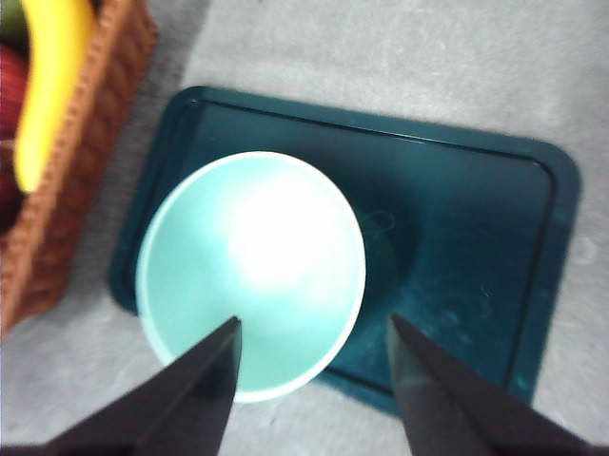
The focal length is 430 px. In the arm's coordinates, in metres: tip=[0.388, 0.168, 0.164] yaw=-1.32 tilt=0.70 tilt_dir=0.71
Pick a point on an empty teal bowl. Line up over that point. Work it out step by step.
Empty teal bowl: pixel (252, 271)
Going straight down, the gripper lands at: (392, 333)
Error right in the picture ~ -0.083 m
Error up in the picture ~ 0.037 m
Picture right, in the arm's axes = (cos(yaw), sin(yaw)) = (cos(-1.32), sin(-1.32)) = (0.248, -0.969)
Picture up, in the arm's axes = (-sin(yaw), cos(yaw)) = (0.969, 0.248)
Move = error right * picture right + error up * picture up = -0.083 * (0.248, -0.969) + 0.037 * (0.969, 0.248) = (0.015, 0.090) m
Goal = tip + move = (0.388, 0.168) + (0.015, 0.090) = (0.403, 0.258) m
Distance to move = sqrt(0.015**2 + 0.090**2) = 0.091 m
Lined up already (within 0.02 m)? 0.091 >= 0.02, so no
